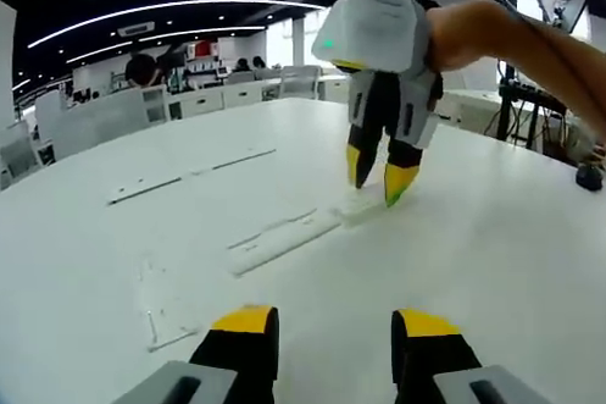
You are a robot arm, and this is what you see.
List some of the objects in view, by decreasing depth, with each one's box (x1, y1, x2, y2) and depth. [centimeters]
- gray office chair: [254, 68, 280, 81], 348.3 cm
- gray office chair: [224, 71, 256, 85], 343.0 cm
- white cabinet: [319, 77, 349, 104], 285.9 cm
- gray office chair: [279, 66, 321, 100], 245.3 cm
- white cabinet: [223, 82, 265, 109], 213.7 cm
- white cabinet: [180, 88, 223, 118], 194.3 cm

